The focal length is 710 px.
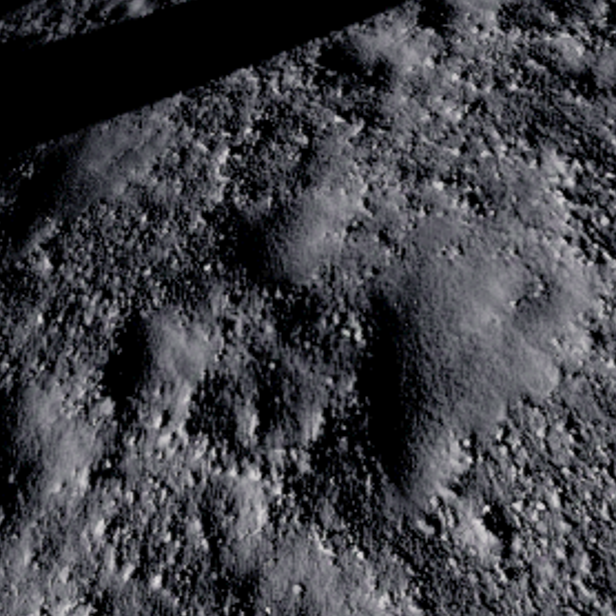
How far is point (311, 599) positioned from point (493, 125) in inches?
133

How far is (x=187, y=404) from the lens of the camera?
15.8 feet

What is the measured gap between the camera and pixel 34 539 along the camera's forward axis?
4.72 metres

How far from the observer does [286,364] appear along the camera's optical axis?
4685 mm

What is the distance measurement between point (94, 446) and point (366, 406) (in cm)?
183

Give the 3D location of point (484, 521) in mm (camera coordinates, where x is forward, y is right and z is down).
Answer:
(3703, 885, 1005)

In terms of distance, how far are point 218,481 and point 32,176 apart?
4.06 m

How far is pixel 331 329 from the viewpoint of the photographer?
470cm

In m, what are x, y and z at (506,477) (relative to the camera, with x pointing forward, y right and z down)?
(3.77, 1.02, 0.82)

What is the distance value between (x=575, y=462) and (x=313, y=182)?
2886 millimetres

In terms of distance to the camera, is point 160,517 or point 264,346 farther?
point 264,346

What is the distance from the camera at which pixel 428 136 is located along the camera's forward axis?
5.36 metres

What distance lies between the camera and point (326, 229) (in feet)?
17.1

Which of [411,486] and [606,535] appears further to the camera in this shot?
[411,486]

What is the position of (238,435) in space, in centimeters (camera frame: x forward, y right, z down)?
(454, -39, 71)

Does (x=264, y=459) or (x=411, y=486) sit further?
(x=264, y=459)

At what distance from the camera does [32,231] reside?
254 inches

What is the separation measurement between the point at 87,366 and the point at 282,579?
7.19ft

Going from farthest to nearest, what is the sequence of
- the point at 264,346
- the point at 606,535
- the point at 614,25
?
1. the point at 614,25
2. the point at 264,346
3. the point at 606,535

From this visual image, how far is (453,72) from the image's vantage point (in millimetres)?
5689

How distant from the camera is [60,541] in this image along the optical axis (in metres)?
4.64

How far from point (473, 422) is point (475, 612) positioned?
35.4 inches

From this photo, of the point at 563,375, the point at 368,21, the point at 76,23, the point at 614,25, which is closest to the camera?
the point at 563,375
